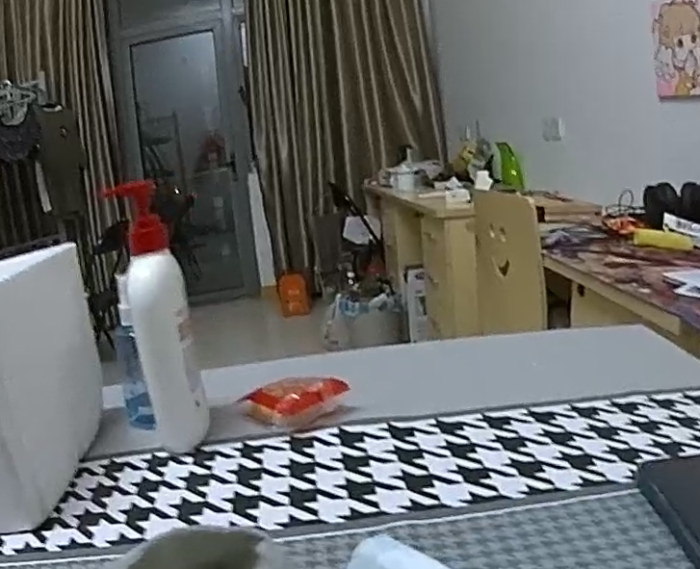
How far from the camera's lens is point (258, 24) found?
142.46 inches

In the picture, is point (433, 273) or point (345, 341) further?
point (345, 341)

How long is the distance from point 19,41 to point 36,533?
4.183 meters

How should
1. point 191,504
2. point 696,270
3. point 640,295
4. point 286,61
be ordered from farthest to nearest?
point 286,61
point 696,270
point 640,295
point 191,504

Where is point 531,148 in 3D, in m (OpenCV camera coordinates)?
(0.767, -0.625, 2.462)

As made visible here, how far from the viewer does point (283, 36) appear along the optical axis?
3654mm

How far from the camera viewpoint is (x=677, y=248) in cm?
105.5

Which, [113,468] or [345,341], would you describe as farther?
[345,341]

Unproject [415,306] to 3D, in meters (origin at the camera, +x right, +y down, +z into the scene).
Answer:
(0.296, 0.099, 2.690)

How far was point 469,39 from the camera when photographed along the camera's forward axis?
10.089 feet

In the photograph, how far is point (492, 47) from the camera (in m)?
2.732

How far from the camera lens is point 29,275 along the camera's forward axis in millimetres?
373

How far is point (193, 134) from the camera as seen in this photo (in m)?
3.887

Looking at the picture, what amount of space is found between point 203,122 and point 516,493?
392.8cm

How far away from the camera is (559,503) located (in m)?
0.306

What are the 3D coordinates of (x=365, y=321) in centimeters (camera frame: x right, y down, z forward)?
(6.9, 16.3, 263.7)

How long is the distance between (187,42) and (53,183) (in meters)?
1.311

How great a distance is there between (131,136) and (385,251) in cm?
202.1

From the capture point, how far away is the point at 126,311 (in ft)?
1.480

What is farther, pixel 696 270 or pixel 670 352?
pixel 696 270

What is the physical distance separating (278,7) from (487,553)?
3929 millimetres

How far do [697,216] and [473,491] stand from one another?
112.9cm

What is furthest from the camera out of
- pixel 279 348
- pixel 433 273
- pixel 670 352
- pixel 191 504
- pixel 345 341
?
pixel 279 348
